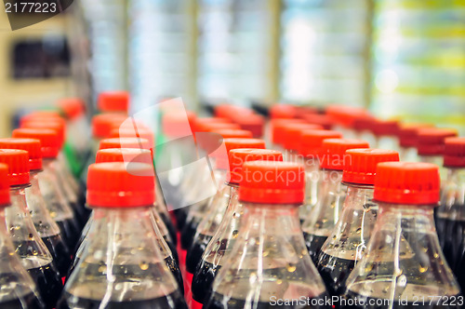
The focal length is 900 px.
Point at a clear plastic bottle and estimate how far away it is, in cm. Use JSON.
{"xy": [352, 218], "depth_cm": 48.1}
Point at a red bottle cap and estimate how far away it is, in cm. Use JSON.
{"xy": [120, 184], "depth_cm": 40.1}
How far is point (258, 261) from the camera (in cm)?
43.1
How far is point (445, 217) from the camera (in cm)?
58.0
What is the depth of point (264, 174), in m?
0.412
